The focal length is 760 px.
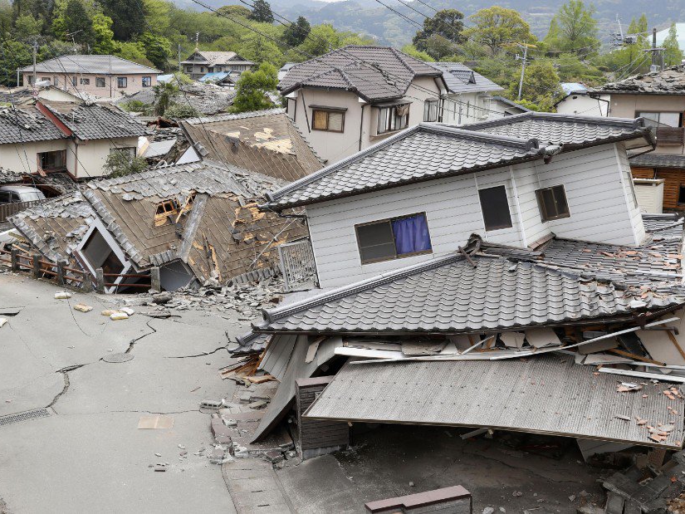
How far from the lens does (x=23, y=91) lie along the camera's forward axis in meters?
50.3

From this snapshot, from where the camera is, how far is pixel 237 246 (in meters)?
23.3

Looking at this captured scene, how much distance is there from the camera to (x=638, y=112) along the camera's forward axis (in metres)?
32.8

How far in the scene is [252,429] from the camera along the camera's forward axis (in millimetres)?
12366

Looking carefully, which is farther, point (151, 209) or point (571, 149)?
point (151, 209)

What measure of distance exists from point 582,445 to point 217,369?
297 inches

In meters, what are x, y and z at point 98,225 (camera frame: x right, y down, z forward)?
(-7.08, -0.92, 21.66)

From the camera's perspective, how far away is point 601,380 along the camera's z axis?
33.4ft

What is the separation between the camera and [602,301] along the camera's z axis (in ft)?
36.0

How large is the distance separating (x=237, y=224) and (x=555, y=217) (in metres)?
11.5

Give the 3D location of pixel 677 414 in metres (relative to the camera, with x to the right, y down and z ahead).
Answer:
(3.93, 1.85, 9.14)

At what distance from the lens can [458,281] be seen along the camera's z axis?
41.6 ft

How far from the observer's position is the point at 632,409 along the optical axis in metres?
9.32

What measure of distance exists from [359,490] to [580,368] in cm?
345

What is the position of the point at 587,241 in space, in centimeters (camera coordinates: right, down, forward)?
(473, -31, 1499)

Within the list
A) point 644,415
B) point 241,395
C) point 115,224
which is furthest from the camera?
point 115,224

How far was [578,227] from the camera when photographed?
1501 centimetres

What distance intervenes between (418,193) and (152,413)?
6188 millimetres

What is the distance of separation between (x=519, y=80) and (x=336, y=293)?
6449 cm

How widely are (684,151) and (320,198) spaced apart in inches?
916

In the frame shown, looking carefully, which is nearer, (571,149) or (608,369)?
(608,369)

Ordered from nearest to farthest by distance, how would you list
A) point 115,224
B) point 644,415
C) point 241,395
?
point 644,415, point 241,395, point 115,224
